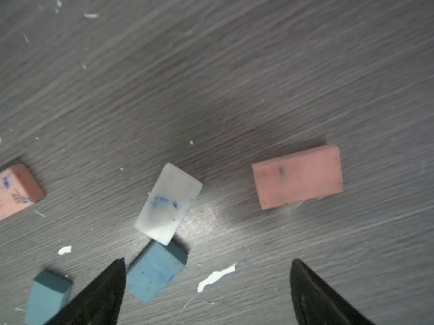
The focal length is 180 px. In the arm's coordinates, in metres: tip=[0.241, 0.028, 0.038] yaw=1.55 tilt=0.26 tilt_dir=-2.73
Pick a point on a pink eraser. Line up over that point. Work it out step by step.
Pink eraser: at (298, 177)
Where the gripper would land: (218, 235)
Offset right in the picture ≈ 0.043 m
Offset up in the picture ≈ 0.042 m
Picture right, in the arm's axes = (cos(yaw), sin(yaw)) = (cos(1.55), sin(1.55)) = (0.021, 1.000)
Picture up, in the arm's axes = (-sin(yaw), cos(yaw)) = (-1.000, 0.021)
Move = offset right × picture right + offset up × picture up = 0.043 × (0.021, 1.000) + 0.042 × (-1.000, 0.021) = (-0.041, 0.044) m
Target = tip + move = (0.241, 0.028) + (-0.041, 0.044) = (0.200, 0.072) m
Length of the move = √((-0.041)² + 0.044²) = 0.060 m
Already lined up (within 0.02 m)? 0.060 ≥ 0.02, so no
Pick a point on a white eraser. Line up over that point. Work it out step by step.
White eraser: at (169, 202)
Where the gripper would land: (218, 235)
Offset right in the picture ≈ -0.029 m
Offset up in the picture ≈ 0.024 m
Picture right, in the arm's axes = (cos(yaw), sin(yaw)) = (cos(1.55), sin(1.55)) = (0.021, 1.000)
Picture up, in the arm's axes = (-sin(yaw), cos(yaw)) = (-1.000, 0.021)
Move = offset right × picture right + offset up × picture up = -0.029 × (0.021, 1.000) + 0.024 × (-1.000, 0.021) = (-0.025, -0.028) m
Target = tip + move = (0.241, 0.028) + (-0.025, -0.028) = (0.216, 0.000) m
Length of the move = √((-0.025)² + (-0.028)²) = 0.038 m
Already lined up (within 0.02 m)? 0.038 ≥ 0.02, so no
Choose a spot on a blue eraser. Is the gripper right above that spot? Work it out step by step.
Blue eraser: at (156, 272)
Where the gripper would land: (218, 235)
Offset right in the picture ≈ -0.041 m
Offset up in the picture ≈ -0.024 m
Picture right, in the arm's axes = (cos(yaw), sin(yaw)) = (cos(1.55), sin(1.55)) = (0.021, 1.000)
Picture up, in the arm's axes = (-sin(yaw), cos(yaw)) = (-1.000, 0.021)
Move = offset right × picture right + offset up × picture up = -0.041 × (0.021, 1.000) + (-0.024) × (-1.000, 0.021) = (0.023, -0.042) m
Target = tip + move = (0.241, 0.028) + (0.023, -0.042) = (0.264, -0.014) m
Length of the move = √(0.023² + (-0.042)²) = 0.048 m
Lined up (within 0.02 m)? 0.048 ≥ 0.02, so no
